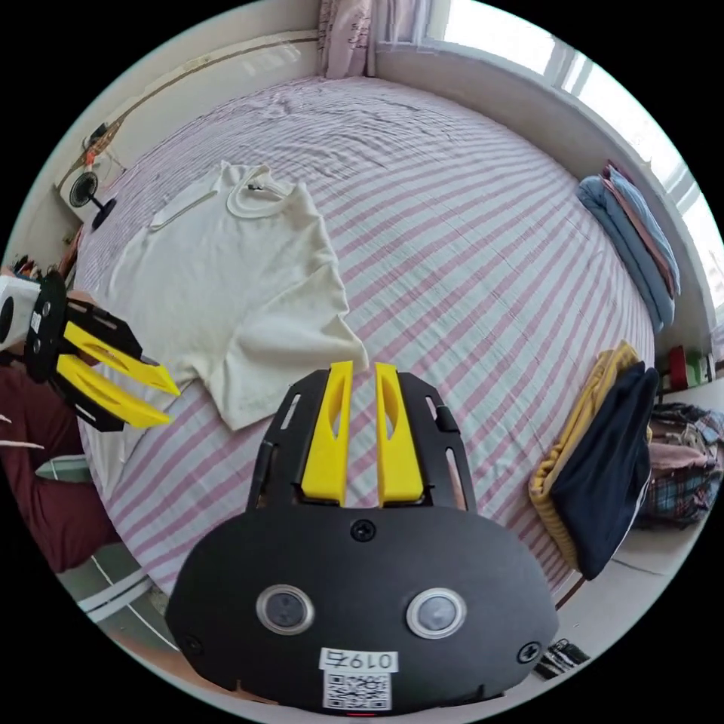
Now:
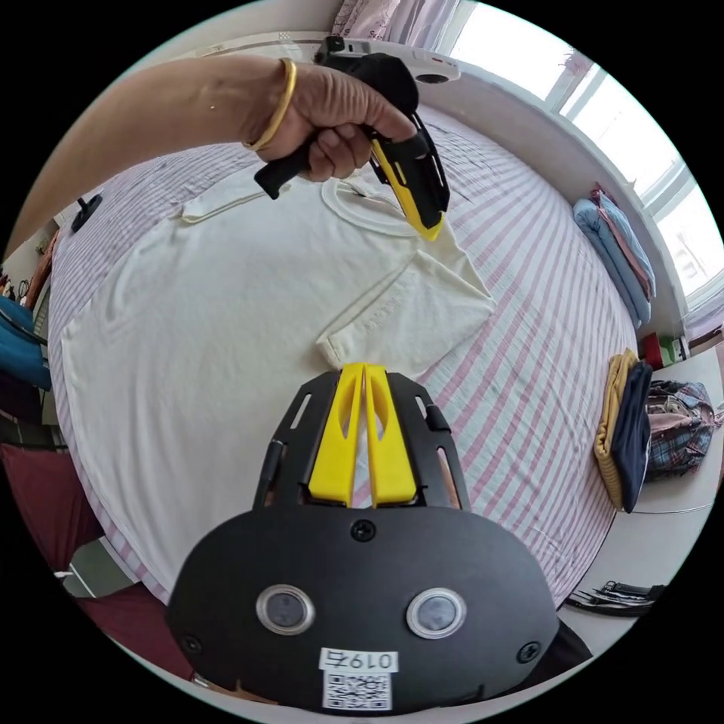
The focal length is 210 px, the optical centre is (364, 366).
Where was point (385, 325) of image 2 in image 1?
[220, 293]
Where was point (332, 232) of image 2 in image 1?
[219, 226]
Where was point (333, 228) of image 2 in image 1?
[222, 222]
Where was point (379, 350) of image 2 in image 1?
[210, 312]
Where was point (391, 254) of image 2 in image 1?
[251, 234]
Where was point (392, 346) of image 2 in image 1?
[219, 309]
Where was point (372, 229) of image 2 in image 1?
[246, 216]
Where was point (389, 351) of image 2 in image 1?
[216, 313]
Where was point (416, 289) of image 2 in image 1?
[256, 260]
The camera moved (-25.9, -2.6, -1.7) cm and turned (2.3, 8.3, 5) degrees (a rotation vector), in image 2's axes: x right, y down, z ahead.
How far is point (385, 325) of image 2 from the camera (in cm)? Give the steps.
Match in image 1: (220, 293)
Lens distortion: too large to triangulate
Depth by eye ≈ 22.8 cm
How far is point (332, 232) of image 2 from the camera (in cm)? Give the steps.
Match in image 1: (219, 226)
Lens distortion: too large to triangulate
Depth by eye ≈ 24.7 cm
